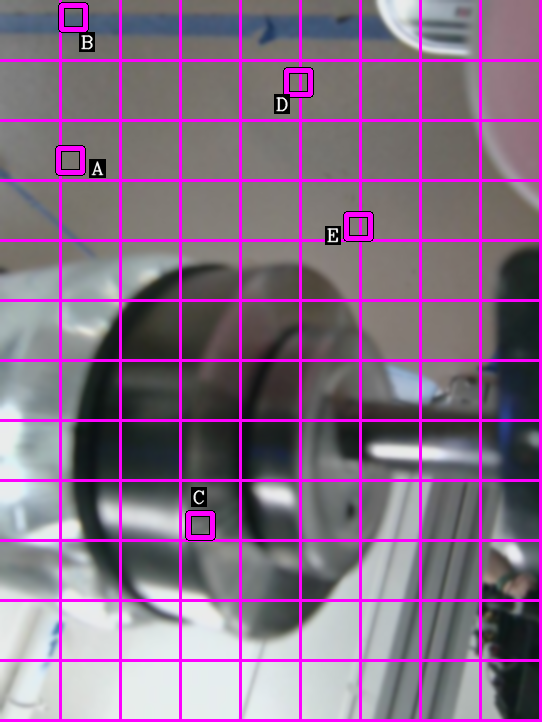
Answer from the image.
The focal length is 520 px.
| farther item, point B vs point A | Point A |
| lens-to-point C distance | 21.2 cm |
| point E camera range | 32.4 cm |
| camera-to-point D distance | 22.8 cm |
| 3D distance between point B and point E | 18.3 cm |
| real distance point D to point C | 19.3 cm |
